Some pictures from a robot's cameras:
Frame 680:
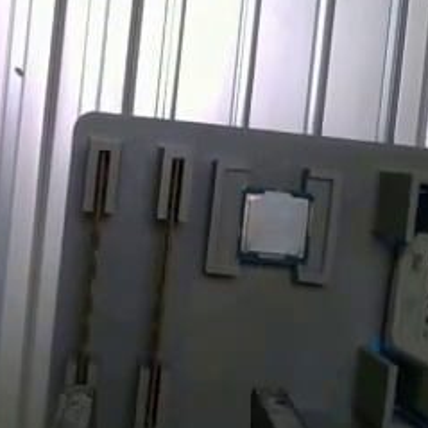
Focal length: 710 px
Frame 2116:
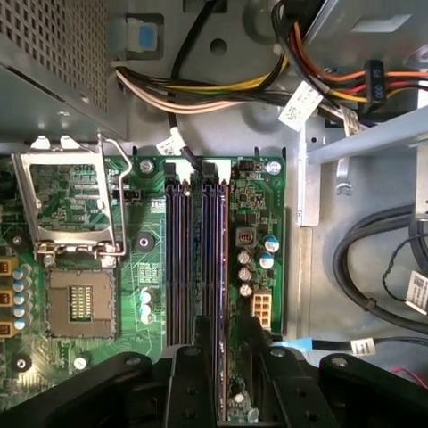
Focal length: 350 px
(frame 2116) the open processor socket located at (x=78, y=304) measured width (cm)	4.0
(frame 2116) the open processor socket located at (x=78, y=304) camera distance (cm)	20.6
